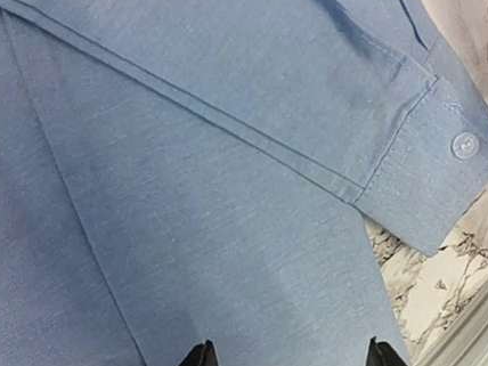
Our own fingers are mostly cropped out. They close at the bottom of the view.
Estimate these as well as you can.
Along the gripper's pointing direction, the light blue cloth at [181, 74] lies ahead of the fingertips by 0.055 meters.
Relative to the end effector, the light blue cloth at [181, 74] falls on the left.
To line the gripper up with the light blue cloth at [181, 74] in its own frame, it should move 0.035 meters to the left and 0.064 meters up.
